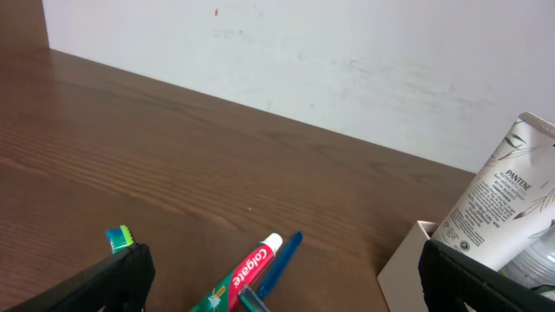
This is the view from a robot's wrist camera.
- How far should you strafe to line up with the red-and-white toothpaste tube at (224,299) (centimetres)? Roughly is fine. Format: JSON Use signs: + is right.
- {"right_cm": -5}
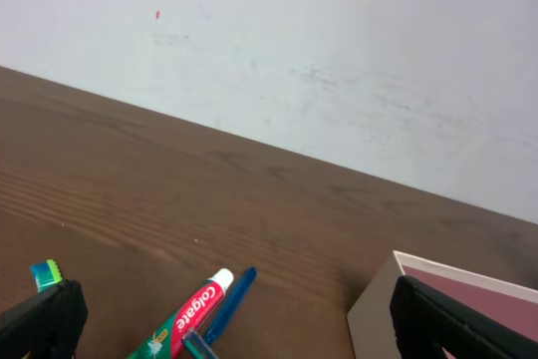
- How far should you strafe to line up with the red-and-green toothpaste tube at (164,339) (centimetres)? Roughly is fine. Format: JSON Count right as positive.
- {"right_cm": -5}
